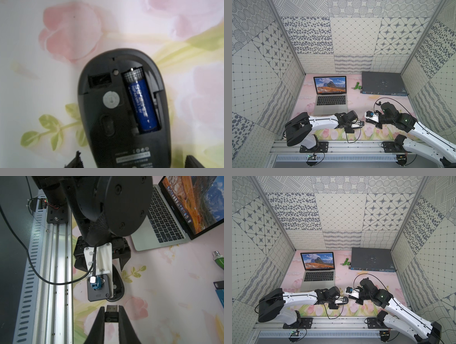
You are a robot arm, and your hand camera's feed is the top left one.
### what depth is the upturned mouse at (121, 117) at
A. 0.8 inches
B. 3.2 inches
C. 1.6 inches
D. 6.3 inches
B.

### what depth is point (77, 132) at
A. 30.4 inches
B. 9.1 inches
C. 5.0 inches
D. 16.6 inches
C.

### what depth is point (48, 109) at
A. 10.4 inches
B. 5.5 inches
B.

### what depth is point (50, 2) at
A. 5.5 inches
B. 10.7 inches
A.

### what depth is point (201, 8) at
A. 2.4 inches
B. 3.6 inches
B.

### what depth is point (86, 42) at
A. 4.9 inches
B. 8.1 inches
A.

